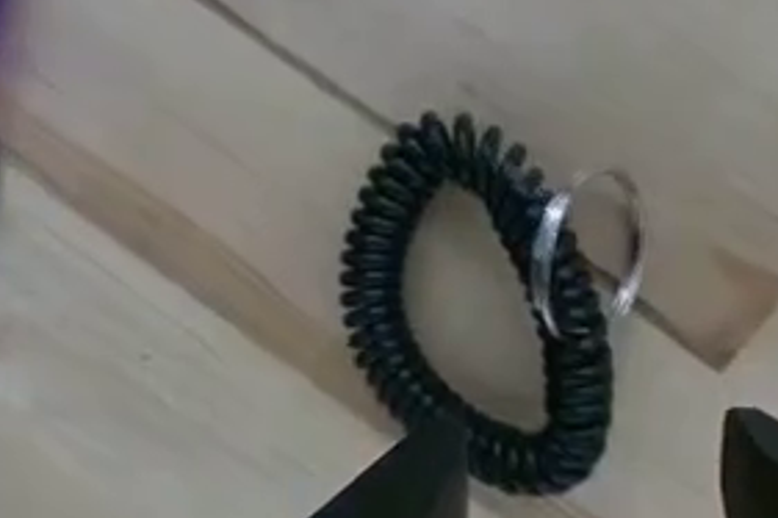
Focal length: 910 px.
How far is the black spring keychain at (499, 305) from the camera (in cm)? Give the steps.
True span ≈ 4.2 cm
Opposite edges: (344, 272), (607, 329)
Span in the image = √((607 - 344)² + (329 - 272)²) = 269 px
Depth = focal length · true span / span in the image = 910 · 4.2 / 269 = 14.2 cm
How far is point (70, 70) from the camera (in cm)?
14.7
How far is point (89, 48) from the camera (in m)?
0.144
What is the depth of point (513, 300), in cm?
14.1
